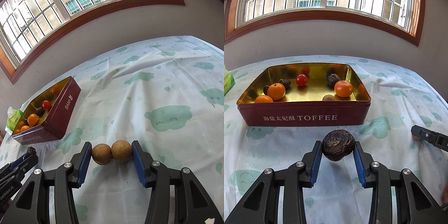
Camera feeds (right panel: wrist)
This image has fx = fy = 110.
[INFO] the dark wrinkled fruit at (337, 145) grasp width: 37 millimetres
